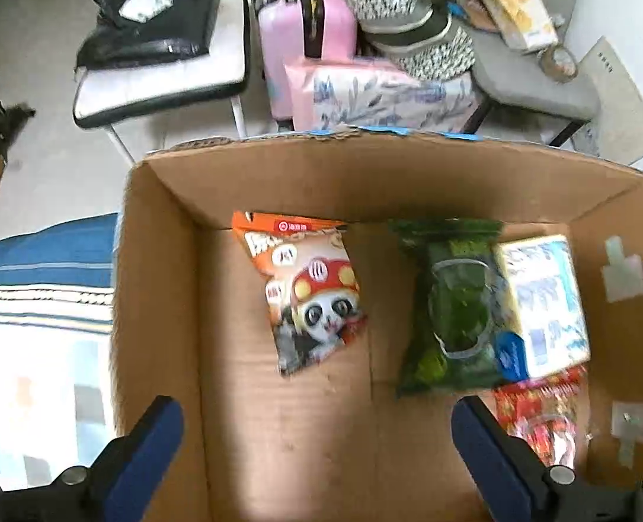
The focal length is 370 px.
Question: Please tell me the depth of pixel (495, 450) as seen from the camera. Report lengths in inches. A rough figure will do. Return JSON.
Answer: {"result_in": 3}

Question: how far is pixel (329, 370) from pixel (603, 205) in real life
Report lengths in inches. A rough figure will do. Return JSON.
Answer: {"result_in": 10}

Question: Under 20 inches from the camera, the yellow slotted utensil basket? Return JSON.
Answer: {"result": null}

